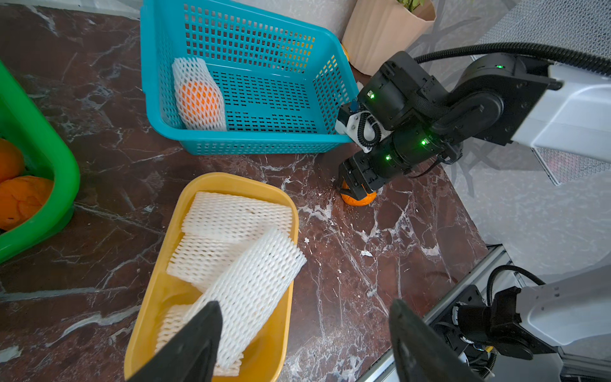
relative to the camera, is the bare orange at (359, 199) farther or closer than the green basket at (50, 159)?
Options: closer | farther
farther
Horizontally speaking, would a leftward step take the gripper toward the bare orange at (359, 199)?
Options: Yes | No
No
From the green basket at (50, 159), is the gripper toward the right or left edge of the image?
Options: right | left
right
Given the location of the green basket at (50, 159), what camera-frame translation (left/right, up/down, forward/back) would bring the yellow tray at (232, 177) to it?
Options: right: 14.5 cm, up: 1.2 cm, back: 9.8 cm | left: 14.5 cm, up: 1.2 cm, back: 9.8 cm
left: 14.5 cm, up: 1.2 cm, back: 9.8 cm
